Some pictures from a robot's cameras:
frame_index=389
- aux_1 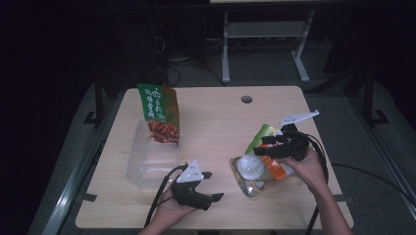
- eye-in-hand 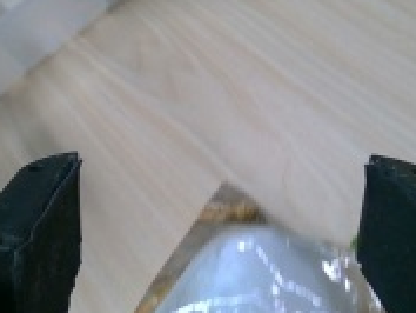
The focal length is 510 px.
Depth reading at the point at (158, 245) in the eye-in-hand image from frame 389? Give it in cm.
25.3 cm
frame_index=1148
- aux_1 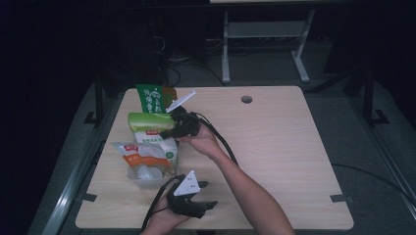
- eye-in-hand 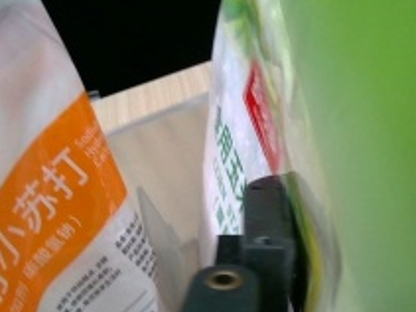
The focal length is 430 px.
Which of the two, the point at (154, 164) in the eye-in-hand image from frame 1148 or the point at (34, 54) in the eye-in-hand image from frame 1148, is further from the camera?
The point at (154, 164) in the eye-in-hand image from frame 1148
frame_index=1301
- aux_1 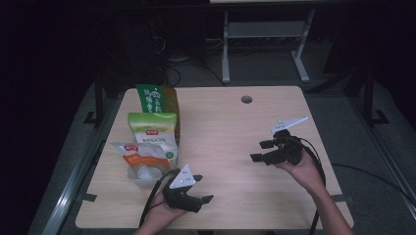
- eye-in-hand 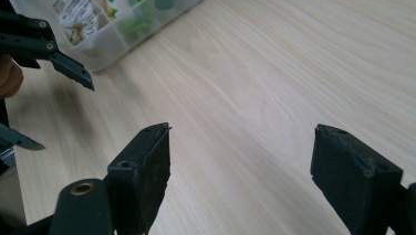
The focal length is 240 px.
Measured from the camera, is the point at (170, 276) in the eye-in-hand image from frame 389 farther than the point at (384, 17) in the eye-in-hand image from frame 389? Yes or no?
No
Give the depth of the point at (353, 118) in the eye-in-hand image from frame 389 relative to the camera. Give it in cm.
26.5 cm
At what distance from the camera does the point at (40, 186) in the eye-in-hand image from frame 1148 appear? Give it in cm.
14.1 cm
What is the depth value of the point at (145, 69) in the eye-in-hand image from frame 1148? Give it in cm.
77.2 cm
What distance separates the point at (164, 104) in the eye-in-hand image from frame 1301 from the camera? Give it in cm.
26.6 cm
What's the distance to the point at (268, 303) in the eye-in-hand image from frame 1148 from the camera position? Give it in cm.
7.6 cm
